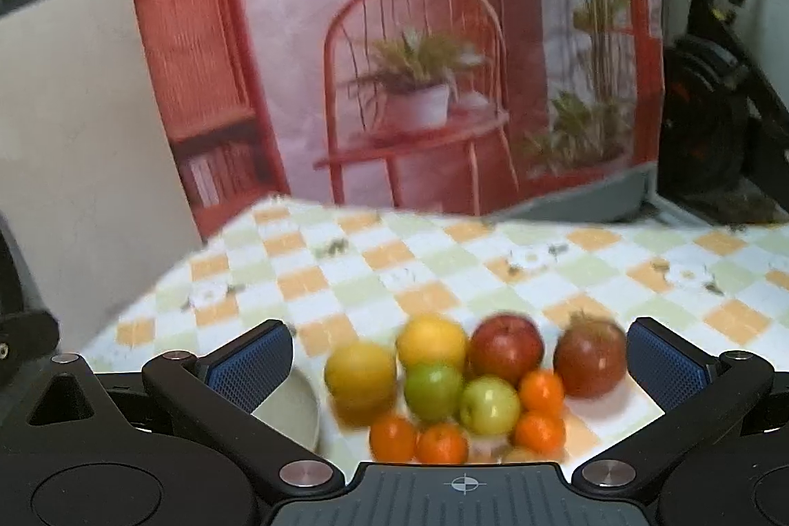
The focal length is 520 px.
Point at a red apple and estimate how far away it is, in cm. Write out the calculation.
Pixel: (507, 344)
Edge pixels: (470, 337), (541, 357)
Span in pixels = sqrt((541 - 470)**2 + (357 - 337)**2) = 74 px
Actual span ~ 5.9 cm
Distance = focal length * actual span / span in pixels = 520 * 5.9 / 74 = 41.5 cm
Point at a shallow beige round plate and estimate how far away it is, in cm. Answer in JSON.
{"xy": [289, 409], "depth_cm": 39.7}
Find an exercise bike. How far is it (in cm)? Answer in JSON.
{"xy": [729, 129], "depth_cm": 127.9}
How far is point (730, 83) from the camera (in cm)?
120.6
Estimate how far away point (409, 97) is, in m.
1.078
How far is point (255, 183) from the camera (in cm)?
99.0
